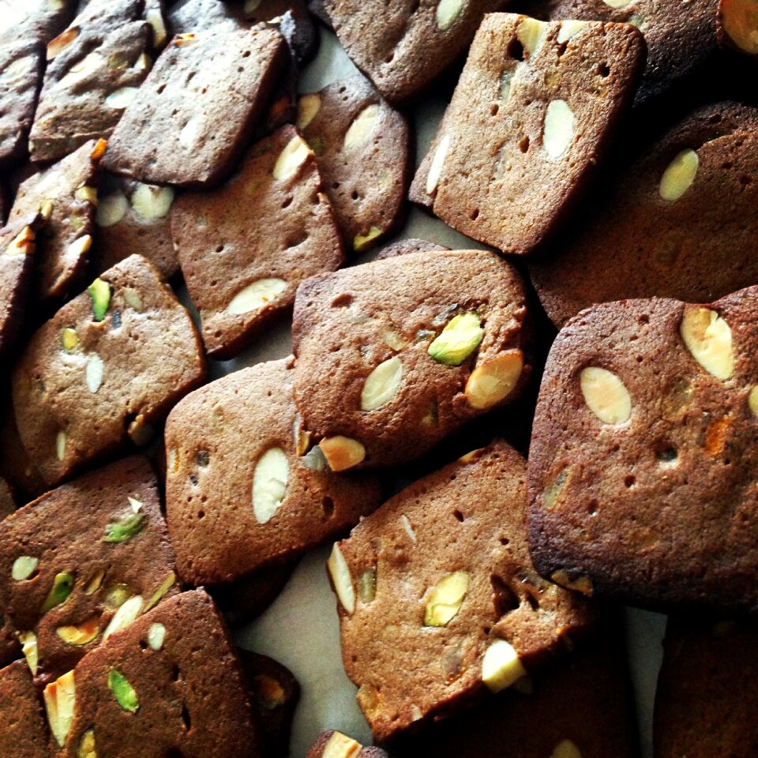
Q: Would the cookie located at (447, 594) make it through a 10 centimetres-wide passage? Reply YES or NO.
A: YES
